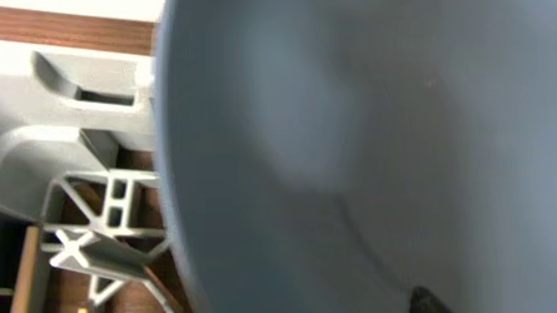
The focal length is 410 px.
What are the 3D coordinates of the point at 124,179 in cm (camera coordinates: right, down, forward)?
(-7.4, 1.1, 20.2)

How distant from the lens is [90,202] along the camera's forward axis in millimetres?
202

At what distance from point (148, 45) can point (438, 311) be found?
0.739 ft

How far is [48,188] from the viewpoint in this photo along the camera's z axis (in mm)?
195

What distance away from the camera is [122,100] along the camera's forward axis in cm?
15.0

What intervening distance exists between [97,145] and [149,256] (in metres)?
0.055

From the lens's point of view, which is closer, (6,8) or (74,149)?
(74,149)

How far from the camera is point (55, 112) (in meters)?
0.153

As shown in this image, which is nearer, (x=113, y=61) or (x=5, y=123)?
(x=113, y=61)

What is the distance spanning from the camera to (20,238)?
7.38 inches

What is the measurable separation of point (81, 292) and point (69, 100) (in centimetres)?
9.8

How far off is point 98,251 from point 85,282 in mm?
84

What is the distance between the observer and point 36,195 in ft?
0.619

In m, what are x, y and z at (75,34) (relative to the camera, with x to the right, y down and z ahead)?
(-0.116, -0.070, 0.247)

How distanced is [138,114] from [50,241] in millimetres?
88

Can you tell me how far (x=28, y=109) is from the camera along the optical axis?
5.94 inches

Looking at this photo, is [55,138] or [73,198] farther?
[73,198]

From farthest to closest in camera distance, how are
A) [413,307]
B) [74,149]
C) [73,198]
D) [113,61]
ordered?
[73,198] > [74,149] > [113,61] > [413,307]

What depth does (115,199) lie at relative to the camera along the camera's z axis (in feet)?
0.652

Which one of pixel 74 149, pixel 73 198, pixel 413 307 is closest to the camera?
pixel 413 307

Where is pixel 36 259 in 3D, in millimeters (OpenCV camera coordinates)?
(-105, 45, 184)

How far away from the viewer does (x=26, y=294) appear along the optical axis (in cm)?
17.6
